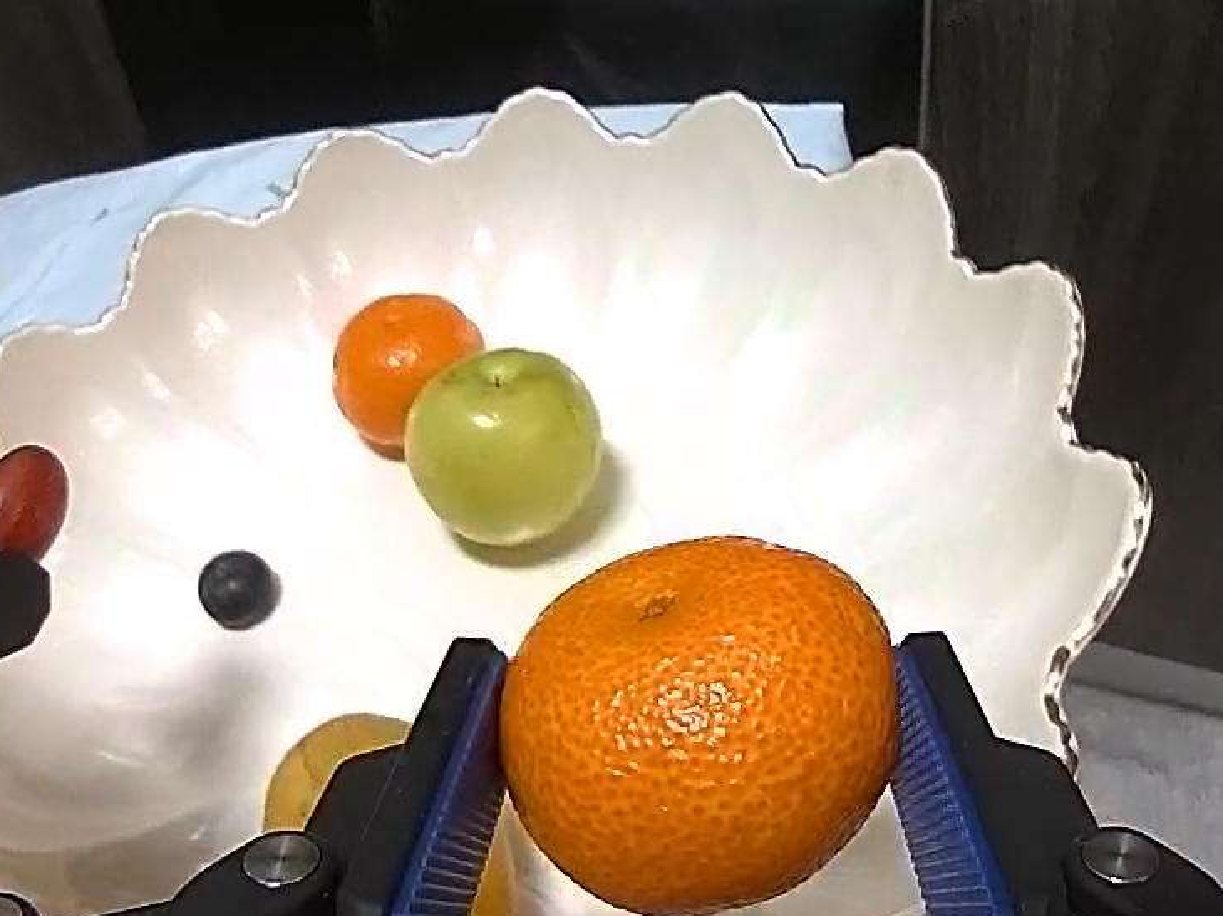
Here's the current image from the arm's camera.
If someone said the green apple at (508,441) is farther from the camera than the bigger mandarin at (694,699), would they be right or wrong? Right.
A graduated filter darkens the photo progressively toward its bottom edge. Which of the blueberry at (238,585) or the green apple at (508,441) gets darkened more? The blueberry.
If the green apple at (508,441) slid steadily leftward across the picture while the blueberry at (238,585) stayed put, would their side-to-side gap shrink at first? Yes.
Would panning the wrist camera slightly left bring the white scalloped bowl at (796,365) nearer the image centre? No.
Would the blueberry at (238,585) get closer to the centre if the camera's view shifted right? No.
